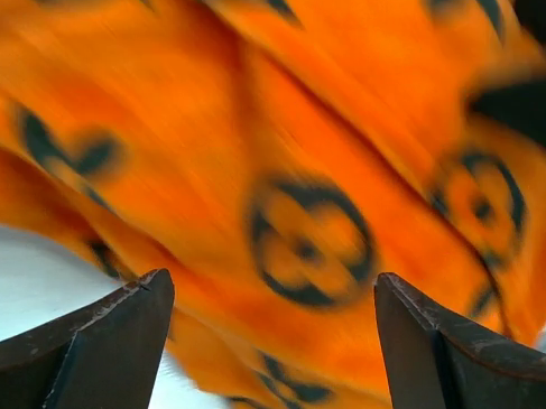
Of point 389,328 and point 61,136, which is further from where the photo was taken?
point 61,136

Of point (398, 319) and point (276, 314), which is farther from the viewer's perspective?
point (276, 314)

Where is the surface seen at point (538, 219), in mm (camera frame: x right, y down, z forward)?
(122, 7, 196)

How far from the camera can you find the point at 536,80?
6.01 inches

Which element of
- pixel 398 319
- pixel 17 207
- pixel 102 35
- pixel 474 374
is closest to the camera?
pixel 474 374

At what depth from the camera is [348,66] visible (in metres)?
0.17

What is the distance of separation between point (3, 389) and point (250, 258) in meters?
0.12

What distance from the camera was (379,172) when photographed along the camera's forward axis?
17.8 centimetres

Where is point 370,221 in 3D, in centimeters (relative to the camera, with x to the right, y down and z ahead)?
(4.0, 0.7, 17.7)

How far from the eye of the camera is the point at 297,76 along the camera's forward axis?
16.5 cm

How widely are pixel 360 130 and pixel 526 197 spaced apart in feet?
0.28

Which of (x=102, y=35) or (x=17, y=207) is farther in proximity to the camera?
(x=17, y=207)

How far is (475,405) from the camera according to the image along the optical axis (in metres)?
0.07

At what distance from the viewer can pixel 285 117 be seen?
169 millimetres

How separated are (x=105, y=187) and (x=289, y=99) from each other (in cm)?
7.8

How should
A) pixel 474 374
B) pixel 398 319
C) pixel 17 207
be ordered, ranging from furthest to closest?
pixel 17 207, pixel 398 319, pixel 474 374

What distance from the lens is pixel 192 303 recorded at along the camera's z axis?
19.1 cm

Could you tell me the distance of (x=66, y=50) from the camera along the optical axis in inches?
6.49

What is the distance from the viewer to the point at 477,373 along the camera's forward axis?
6.6cm

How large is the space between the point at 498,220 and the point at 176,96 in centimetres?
14.4

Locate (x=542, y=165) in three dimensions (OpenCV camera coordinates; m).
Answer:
(0.114, -0.017, 0.183)

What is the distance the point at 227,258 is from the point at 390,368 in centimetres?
8.4

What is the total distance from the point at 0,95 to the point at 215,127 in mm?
79
